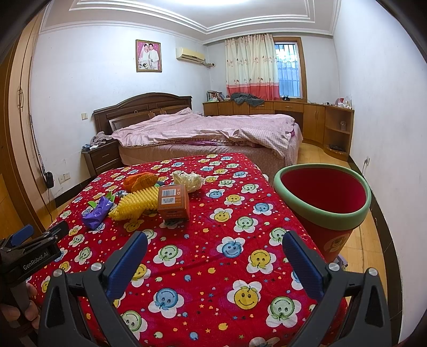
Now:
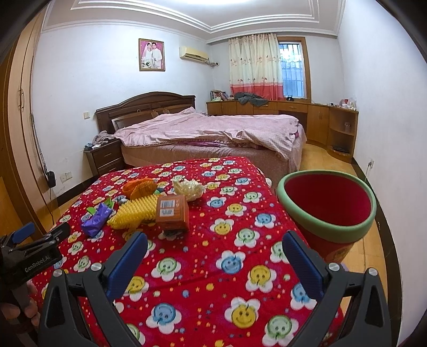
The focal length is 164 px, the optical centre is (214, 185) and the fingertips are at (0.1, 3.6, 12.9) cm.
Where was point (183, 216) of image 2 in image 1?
[184, 204]
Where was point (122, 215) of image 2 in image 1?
[124, 206]
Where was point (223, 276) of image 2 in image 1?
[224, 260]
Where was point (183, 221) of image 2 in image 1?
[184, 208]
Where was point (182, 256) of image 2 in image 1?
[184, 243]
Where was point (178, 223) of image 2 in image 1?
[179, 211]
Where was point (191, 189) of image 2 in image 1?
[190, 181]
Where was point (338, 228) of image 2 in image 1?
[335, 215]
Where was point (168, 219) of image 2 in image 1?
[169, 206]
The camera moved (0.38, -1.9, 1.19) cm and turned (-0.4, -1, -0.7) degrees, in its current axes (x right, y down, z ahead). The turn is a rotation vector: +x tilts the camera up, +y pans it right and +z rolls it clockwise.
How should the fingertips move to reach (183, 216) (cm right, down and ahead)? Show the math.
Match in image 1: (184, 204)
Lens distortion: small
With the camera's turn undone = (184, 204) rotated by (0.4, 1, 0.7) degrees = (187, 202)
Disparity in y = 202 - 216 = -14 px
Pixels from centre = 202 - 185 = 17 px
Depth = (focal length * move down - pixels from centre * move ahead) / disparity = (164 * (-1.9) - 17 * 1.19) / (-14) = (-311.6 - 20.23) / (-14) = -331.83 / (-14) = 23.7 cm
Right of the camera: about -4.6 cm
Down from the camera: about 4.6 cm
From the fingertips = (right, down, depth) - fingertips = (-4.6, 4.6, 23.7) - (0.1, 3.6, 12.9) = (-4.7, 1.0, 10.8) cm
If I closed now, would that point be between the fingertips? no
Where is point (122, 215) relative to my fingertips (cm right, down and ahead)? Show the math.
Match in image 1: (124, 206)
Lens distortion: too large to triangulate
Depth by eye: about 23.5 cm
Right of the camera: about -14.9 cm
Down from the camera: about 4.9 cm
From the fingertips = (right, down, depth) - fingertips = (-14.9, 4.9, 23.5) - (0.1, 3.6, 12.9) = (-15.0, 1.3, 10.6) cm
If I closed now, would that point be between the fingertips? no
